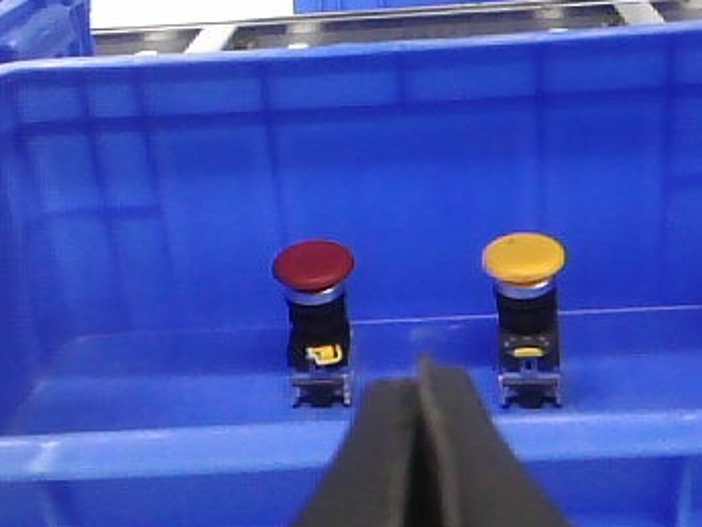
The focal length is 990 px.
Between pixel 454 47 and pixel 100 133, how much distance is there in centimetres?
18.5

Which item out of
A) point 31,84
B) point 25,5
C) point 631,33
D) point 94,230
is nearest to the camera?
point 631,33

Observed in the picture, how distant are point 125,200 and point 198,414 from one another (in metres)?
0.12

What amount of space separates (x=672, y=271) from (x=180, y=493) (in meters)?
0.37

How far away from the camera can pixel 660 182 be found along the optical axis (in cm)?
50.1

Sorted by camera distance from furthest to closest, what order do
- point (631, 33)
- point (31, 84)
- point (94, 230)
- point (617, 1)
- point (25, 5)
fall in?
1. point (617, 1)
2. point (25, 5)
3. point (94, 230)
4. point (31, 84)
5. point (631, 33)

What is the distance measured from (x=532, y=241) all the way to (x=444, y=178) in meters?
0.07

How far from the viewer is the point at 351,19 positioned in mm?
1117

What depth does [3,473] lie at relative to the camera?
21.1 centimetres

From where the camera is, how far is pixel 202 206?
528 millimetres

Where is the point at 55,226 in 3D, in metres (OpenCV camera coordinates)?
(-0.155, -0.020, 0.537)

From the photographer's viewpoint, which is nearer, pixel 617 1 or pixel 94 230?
pixel 94 230

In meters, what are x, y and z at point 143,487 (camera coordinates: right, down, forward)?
(-0.043, 0.046, 0.217)

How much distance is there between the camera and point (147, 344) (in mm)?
554

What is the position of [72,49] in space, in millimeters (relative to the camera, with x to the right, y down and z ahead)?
(-208, -160, 751)

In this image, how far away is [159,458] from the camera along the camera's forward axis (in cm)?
20.9

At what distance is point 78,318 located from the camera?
1.843 ft

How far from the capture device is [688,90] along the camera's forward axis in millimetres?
478

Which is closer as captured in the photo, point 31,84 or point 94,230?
point 31,84

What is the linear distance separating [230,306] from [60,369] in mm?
93

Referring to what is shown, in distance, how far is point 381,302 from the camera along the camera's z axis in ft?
1.79

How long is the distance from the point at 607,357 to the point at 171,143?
24.6cm

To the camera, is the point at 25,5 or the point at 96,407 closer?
the point at 96,407
